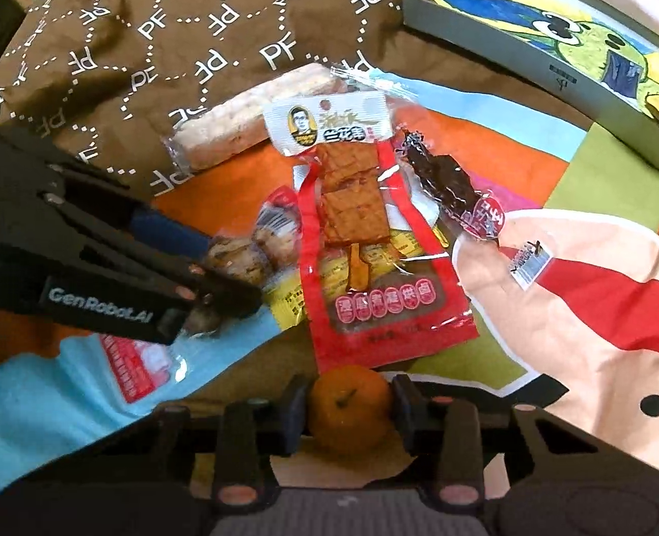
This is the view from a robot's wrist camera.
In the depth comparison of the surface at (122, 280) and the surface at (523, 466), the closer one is the surface at (523, 466).
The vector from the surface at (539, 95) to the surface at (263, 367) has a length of 28.1 centimeters.
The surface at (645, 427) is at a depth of 11.6 centimeters.
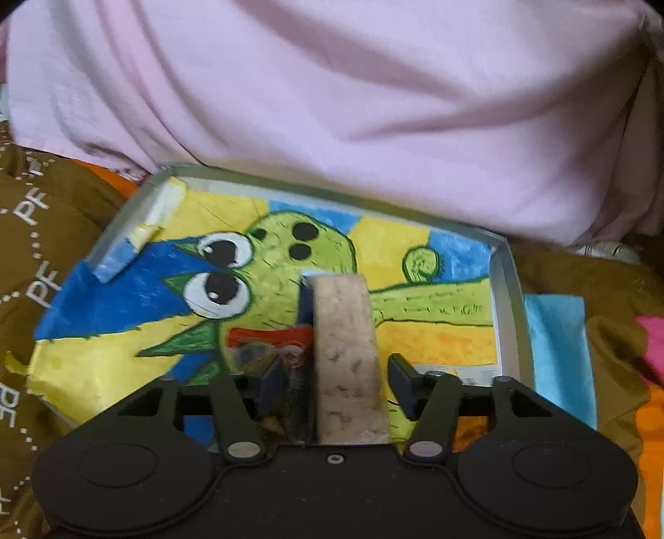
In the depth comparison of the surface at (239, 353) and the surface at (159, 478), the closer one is the surface at (159, 478).
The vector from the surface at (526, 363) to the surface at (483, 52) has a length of 25.8 centimeters.
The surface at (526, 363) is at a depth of 19.7 centimeters.
